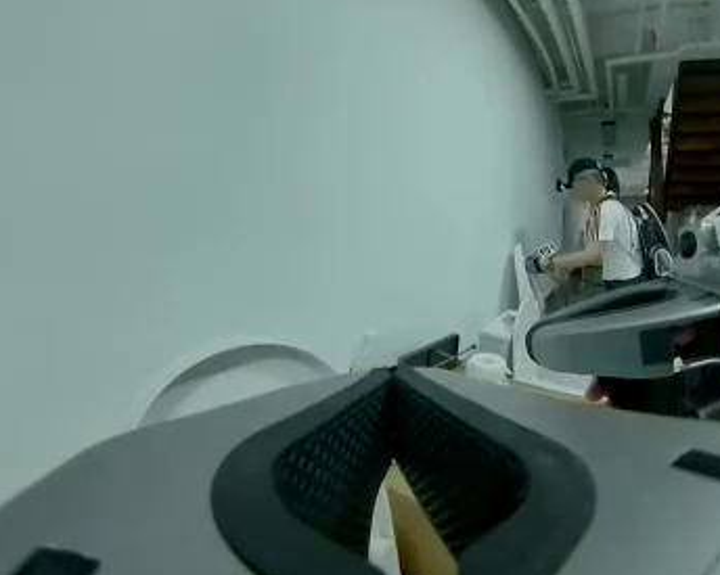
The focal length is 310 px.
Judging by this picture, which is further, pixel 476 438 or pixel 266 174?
pixel 266 174

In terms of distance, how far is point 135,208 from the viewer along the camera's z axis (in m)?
0.459

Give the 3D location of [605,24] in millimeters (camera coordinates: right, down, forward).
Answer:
(2211, -2236, 1693)

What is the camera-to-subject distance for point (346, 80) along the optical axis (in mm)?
720

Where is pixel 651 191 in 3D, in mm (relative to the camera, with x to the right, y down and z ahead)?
(4233, -1179, 3372)

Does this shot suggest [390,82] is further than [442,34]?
No

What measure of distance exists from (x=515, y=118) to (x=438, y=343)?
179.0 cm

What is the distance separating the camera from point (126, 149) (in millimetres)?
424

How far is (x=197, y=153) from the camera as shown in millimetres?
511

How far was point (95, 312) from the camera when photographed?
44.6cm

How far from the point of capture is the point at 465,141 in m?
1.271

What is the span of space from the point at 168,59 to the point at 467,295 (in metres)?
1.403

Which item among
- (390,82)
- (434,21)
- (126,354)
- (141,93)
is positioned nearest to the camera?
(141,93)

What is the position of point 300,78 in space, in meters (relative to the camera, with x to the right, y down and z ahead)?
(-0.147, -0.476, 0.622)

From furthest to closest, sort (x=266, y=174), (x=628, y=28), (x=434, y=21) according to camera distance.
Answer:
(x=628, y=28) > (x=434, y=21) > (x=266, y=174)

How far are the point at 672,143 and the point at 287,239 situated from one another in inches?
201.33

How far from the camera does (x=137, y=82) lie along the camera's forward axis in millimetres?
400

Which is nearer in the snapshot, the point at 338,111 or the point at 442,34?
the point at 338,111

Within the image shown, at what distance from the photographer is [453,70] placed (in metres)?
1.124

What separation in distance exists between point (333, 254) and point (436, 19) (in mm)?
1096

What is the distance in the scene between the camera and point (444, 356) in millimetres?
1025

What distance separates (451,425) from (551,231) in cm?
367.7

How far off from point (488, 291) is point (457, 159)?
764 millimetres
